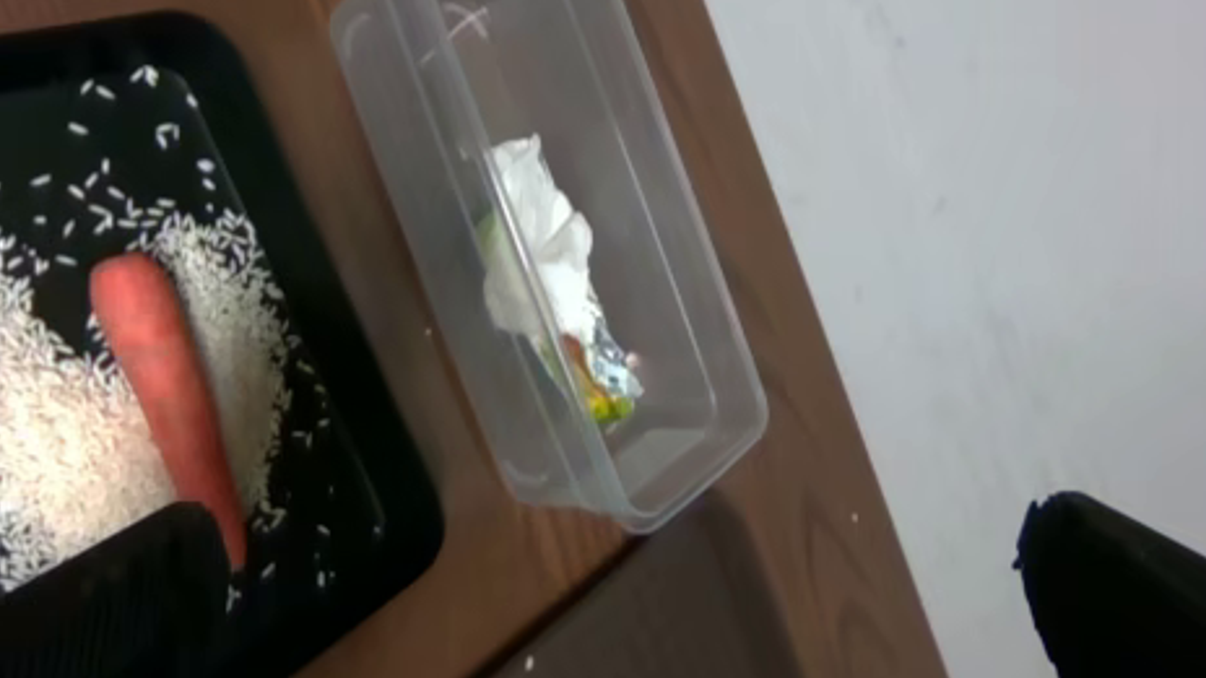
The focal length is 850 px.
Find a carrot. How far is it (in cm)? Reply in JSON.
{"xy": [133, 294], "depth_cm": 33.4}
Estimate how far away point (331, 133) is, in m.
0.442
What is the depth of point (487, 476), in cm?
46.4
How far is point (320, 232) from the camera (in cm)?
42.6
